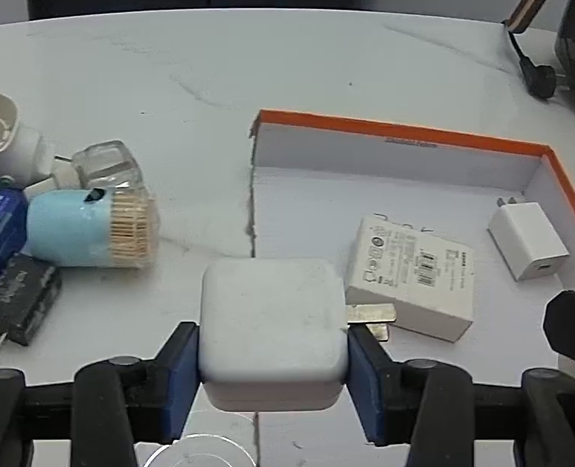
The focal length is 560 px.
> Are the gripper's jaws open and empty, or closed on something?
The jaws are closed on a white, rounded-square object.
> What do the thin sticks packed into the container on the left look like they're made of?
They look like they are made of wood.
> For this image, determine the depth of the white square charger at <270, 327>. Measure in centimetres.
14.1 cm.
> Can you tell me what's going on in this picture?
A black gripper is holding a white, rounded block above a white tabletop. On the right is a shallow white tray with an orange rim, holding a couple of white blocks, one with printed labels and one with metal prongs. On the left is a cluster of small items, including a light-blue container of sticks, a clear object and a dark block.
